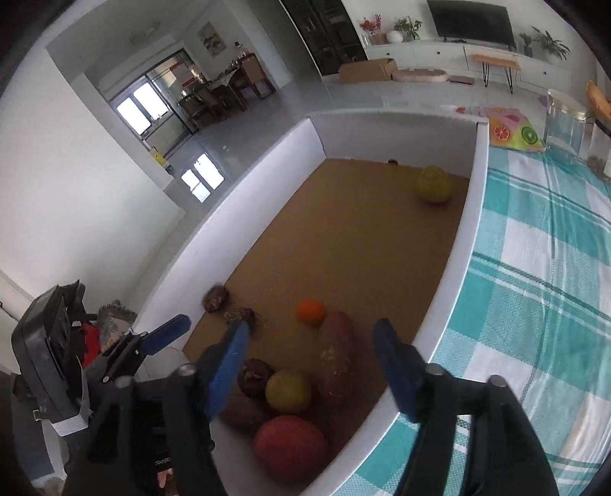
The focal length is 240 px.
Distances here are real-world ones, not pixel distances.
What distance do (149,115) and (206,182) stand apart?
3422mm

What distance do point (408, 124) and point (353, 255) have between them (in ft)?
0.677

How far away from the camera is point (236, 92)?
306.0cm

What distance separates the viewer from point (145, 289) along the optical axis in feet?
5.006

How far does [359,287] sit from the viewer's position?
0.261 m

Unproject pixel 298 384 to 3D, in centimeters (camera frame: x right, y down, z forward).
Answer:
(-1.0, 11.2, 19.5)

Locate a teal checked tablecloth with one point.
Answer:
(535, 305)

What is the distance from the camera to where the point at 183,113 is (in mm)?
3648

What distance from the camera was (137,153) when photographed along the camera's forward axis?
2.012 meters

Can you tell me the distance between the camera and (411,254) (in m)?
0.255

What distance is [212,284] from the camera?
0.332 m

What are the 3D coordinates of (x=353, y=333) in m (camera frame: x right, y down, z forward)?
(0.043, 0.070, 0.224)

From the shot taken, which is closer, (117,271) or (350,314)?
(350,314)

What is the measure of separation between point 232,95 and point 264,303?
13.493ft

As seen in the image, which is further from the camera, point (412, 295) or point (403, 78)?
point (403, 78)

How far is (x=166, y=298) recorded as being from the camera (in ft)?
0.900

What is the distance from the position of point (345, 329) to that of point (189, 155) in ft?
12.622

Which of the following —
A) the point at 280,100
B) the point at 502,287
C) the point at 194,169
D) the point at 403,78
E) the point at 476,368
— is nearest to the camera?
the point at 476,368
